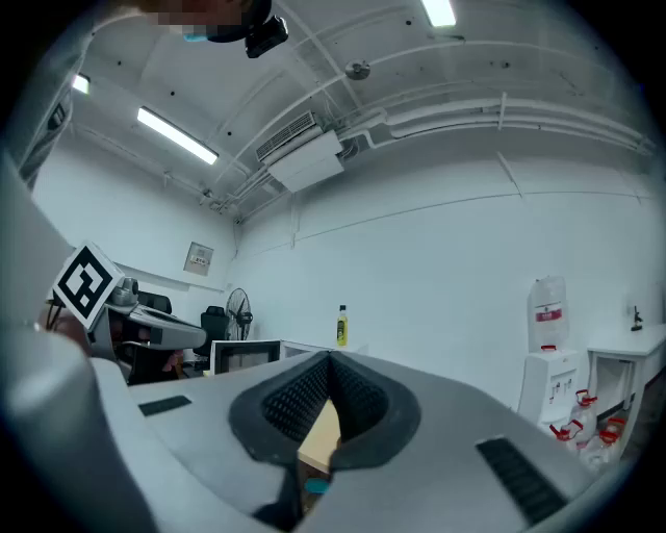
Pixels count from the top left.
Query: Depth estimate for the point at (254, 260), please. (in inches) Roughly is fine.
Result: Roughly 95in.
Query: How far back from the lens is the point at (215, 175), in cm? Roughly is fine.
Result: Somewhere near 190cm.
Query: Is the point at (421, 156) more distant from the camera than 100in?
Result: No
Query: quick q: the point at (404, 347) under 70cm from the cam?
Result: No
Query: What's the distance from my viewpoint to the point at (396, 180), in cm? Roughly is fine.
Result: Maybe 152cm.
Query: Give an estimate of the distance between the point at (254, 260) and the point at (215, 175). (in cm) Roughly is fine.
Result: Around 153cm.
